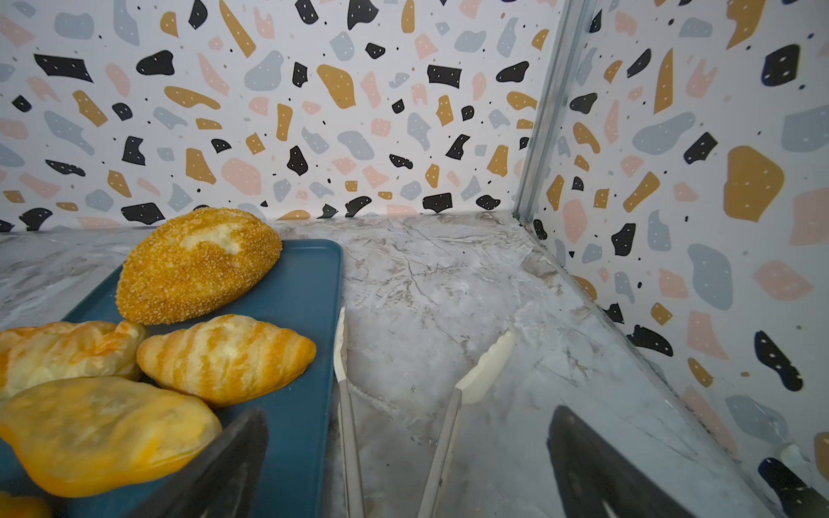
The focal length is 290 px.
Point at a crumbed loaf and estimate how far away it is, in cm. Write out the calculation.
Position in the image: (197, 264)
Endpoints: (177, 217), (214, 310)
Size in pixels = √((214 − 177)² + (310 − 217)²) = 100 px
True size ≈ 9.2 cm
Distance from the camera = focal length × true size / size in pixels = 290 × 9.2 / 100 = 26.7 cm
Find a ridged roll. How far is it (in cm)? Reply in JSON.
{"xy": [225, 356], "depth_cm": 22.3}
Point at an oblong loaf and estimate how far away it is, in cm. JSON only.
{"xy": [98, 435], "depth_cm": 17.8}
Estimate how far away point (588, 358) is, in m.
0.289
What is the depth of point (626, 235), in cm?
36.8
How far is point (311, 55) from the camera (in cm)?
40.3
